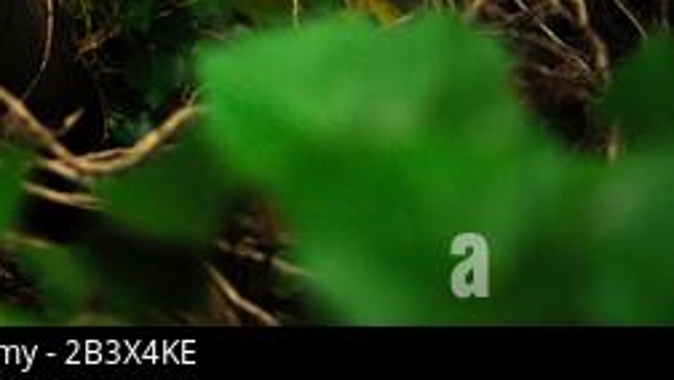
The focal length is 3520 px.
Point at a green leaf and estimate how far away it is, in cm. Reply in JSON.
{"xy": [399, 167], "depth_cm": 73.5}
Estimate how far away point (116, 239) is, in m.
0.835
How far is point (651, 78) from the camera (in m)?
0.834
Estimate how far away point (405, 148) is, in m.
0.735
